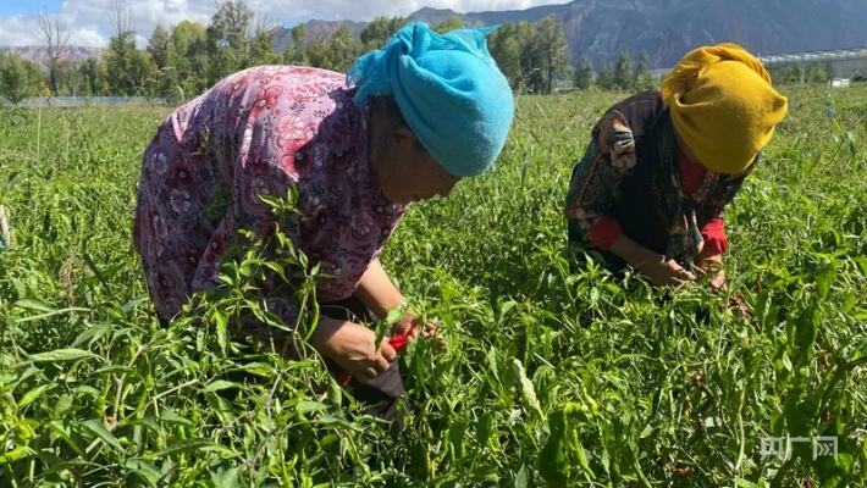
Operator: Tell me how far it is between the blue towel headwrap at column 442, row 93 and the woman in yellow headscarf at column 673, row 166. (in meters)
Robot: I'd say 0.865 meters.
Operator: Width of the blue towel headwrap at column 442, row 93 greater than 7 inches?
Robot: Yes
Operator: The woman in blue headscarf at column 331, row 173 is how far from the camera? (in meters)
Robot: Roughly 1.861 meters.
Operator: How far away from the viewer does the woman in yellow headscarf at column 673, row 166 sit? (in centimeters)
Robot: It's 242.6 centimeters away.
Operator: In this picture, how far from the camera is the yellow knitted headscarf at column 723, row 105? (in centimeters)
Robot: The depth is 218.9 centimeters.
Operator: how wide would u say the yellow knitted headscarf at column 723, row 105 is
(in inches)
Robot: Maybe 10.2 inches.
